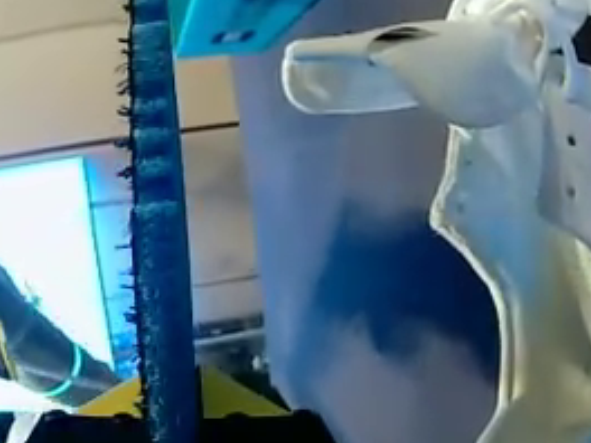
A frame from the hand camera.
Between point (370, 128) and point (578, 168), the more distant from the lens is point (370, 128).
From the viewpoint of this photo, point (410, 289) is 42.8 cm away.
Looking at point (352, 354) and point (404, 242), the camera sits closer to point (404, 242).
